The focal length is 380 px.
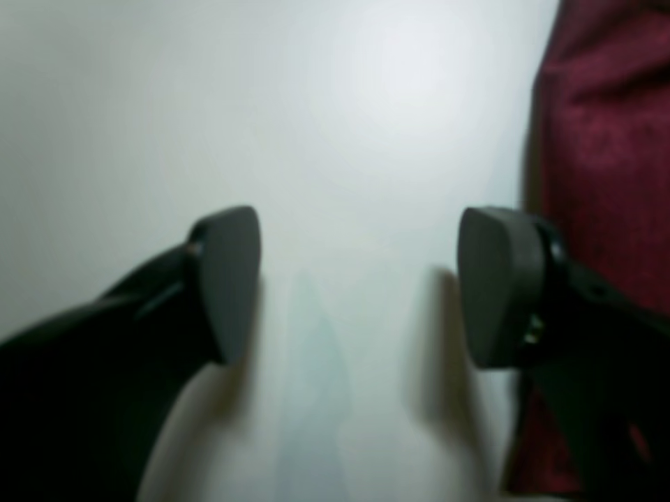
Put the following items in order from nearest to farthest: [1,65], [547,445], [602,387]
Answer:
1. [602,387]
2. [547,445]
3. [1,65]

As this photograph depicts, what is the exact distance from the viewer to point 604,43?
12.5cm

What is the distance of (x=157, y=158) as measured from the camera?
5.65 inches

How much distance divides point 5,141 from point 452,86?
0.556 ft

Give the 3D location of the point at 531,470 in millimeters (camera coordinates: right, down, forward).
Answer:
(62, 70, 114)

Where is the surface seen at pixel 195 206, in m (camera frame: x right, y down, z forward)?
(-0.049, -0.016, 0.140)

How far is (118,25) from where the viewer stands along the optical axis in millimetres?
151

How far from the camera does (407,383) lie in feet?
0.409

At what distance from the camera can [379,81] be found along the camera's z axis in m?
0.135

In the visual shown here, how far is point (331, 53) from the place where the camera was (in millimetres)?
139

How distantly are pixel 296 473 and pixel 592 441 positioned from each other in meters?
0.093

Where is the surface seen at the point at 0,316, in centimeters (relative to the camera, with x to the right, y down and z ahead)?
(-12.2, 2.4, 14.6)

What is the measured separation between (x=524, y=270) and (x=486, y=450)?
81 millimetres

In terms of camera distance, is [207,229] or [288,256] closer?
[207,229]

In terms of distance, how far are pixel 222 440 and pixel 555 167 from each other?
0.145 metres

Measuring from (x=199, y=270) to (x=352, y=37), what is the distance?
10.8 centimetres

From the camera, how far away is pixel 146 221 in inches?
5.58

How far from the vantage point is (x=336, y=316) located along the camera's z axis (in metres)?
0.130

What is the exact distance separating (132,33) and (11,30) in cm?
5.2

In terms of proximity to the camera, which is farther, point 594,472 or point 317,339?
point 317,339

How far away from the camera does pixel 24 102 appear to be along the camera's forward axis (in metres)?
0.154

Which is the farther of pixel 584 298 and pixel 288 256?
pixel 288 256

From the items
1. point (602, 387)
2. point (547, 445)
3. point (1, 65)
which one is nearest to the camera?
point (602, 387)
